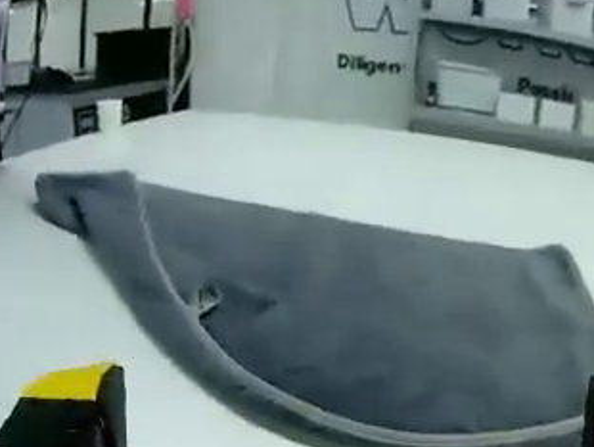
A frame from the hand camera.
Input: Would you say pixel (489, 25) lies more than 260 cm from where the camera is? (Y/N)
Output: N
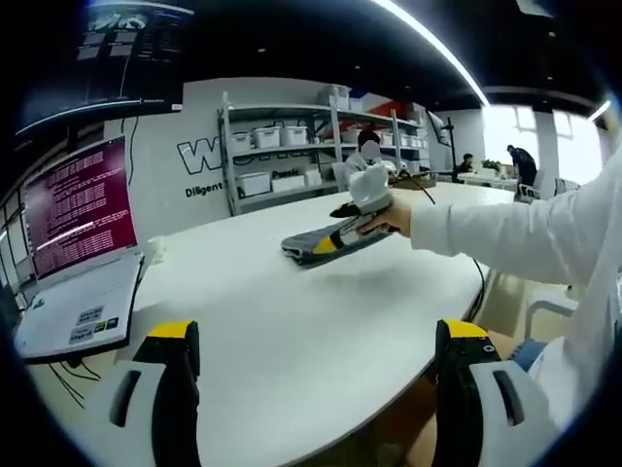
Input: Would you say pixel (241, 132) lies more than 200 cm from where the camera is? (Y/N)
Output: Y
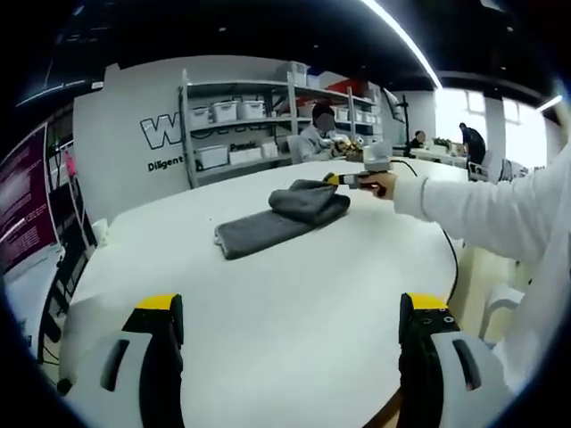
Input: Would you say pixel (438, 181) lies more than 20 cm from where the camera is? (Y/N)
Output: Y
